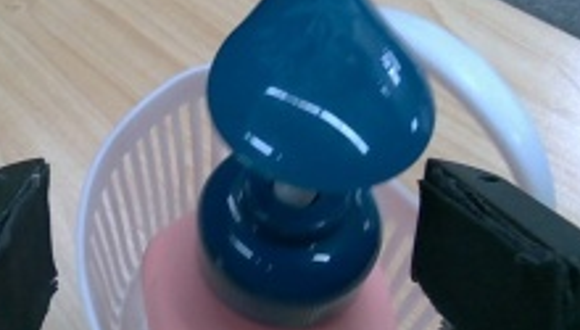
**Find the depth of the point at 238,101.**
About 8.5 centimeters from the camera.

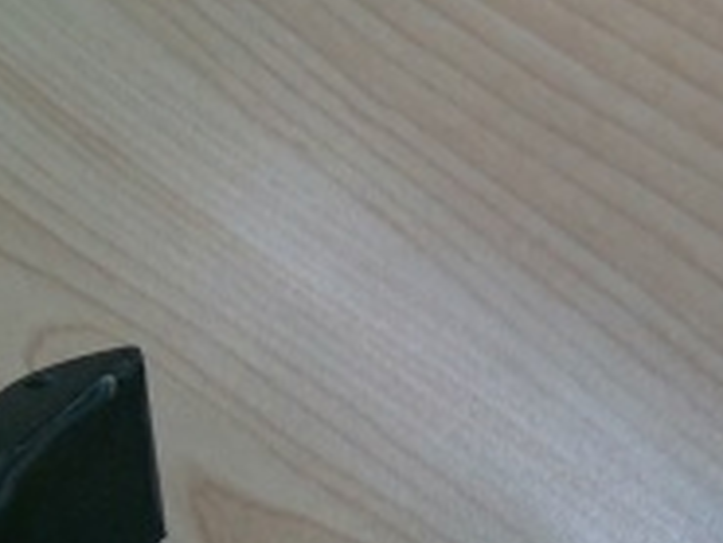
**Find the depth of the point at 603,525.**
About 12.3 centimeters from the camera.

